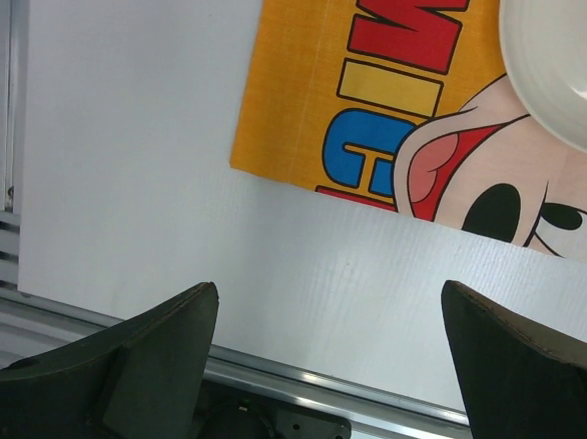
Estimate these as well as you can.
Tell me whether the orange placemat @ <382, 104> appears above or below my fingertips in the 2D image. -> above
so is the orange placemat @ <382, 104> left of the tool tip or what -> no
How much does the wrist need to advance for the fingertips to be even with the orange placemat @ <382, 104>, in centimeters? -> 18.0 cm
